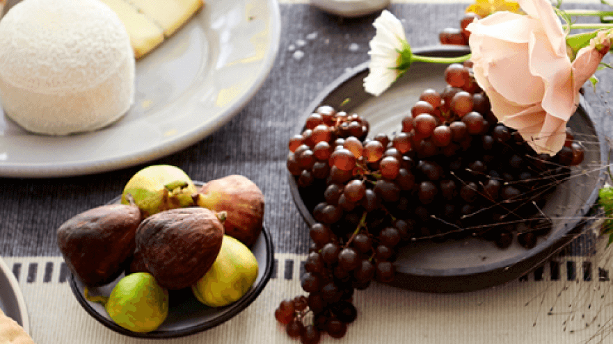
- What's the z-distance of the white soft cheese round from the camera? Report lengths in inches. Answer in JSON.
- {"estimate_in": 32}
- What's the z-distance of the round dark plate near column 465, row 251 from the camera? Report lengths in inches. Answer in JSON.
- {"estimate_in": 30}
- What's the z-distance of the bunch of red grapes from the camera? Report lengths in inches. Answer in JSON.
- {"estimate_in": 29}
